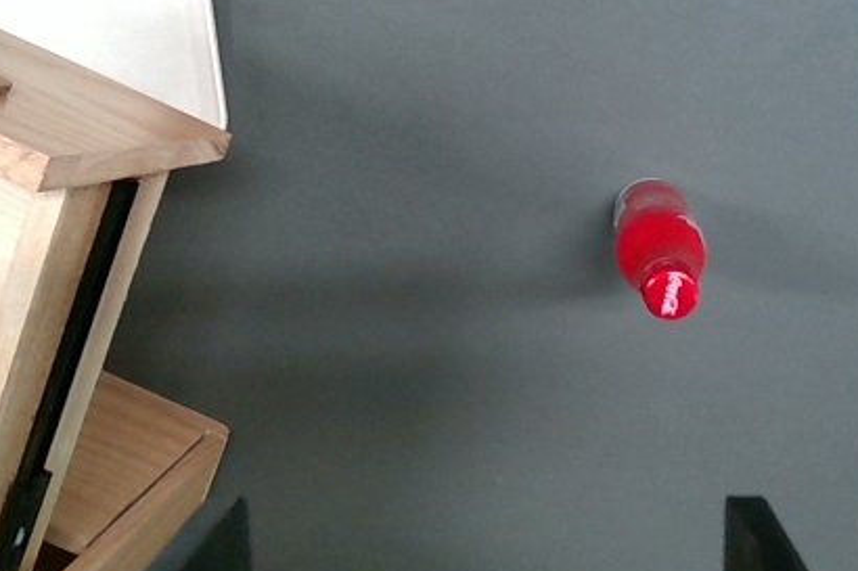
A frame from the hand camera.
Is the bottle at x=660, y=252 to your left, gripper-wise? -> no
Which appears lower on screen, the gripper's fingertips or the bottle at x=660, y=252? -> In the photo, the gripper's fingertips appear lower than the bottle at x=660, y=252.
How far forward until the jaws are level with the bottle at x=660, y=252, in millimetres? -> Still 271 millimetres.
